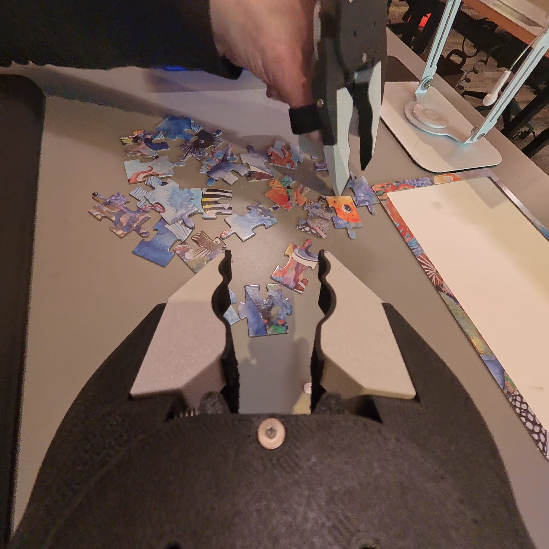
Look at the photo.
Which is further into the scene, the surface at <273, 89> or the surface at <240, 25>?
Answer:
The more distant is the surface at <273, 89>.
What depth does the camera see the surface at <332, 67> at, in m?
Answer:
0.179 m, roughly.
Can you tell how far the surface at <132, 222> is from the camera, in m?
Answer:
The surface at <132, 222> sits about 0.225 m away.
Along the viewing direction, how far away is the surface at <33, 84>, in m?
Answer:
0.274 m from the camera.
How far off is the surface at <200, 530> from whoever took this picture, in m?
Answer:
Looks like 0.038 m.
I want to know how far the surface at <426, 0> is from the camera. Give it in m.
Answer:
Looks like 1.664 m.
